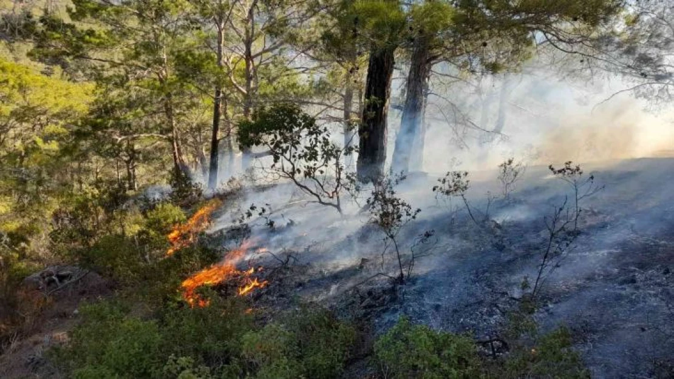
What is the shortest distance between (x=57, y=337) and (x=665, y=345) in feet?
29.8

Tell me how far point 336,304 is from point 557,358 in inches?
129

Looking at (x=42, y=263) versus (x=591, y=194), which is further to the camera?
(x=42, y=263)

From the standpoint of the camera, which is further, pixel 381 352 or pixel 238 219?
pixel 238 219

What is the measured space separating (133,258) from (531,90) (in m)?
30.1

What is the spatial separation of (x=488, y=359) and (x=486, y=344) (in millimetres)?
343

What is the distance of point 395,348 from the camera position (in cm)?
395

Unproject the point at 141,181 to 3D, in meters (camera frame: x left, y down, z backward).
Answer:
(12.06, -0.53, -26.52)

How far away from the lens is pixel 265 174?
18938mm

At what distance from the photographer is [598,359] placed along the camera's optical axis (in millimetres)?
3986

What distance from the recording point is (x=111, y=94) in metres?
15.9

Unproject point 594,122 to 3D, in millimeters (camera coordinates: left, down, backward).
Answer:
(-12299, -3195, -20531)

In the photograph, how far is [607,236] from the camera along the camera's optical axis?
20.6 ft

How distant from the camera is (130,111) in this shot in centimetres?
1577

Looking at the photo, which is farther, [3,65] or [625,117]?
[625,117]

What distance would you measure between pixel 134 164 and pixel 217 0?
9.51m

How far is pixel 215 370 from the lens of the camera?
482 cm

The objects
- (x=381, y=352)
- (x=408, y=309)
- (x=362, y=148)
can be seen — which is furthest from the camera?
(x=362, y=148)

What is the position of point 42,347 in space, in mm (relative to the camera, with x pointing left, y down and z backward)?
(5113, 2738, -7445)

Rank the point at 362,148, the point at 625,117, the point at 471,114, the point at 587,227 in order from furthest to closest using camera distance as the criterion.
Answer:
1. the point at 471,114
2. the point at 625,117
3. the point at 362,148
4. the point at 587,227

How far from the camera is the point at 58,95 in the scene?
15156 millimetres

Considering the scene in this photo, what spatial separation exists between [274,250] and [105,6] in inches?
441

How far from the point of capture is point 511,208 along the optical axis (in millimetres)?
8281
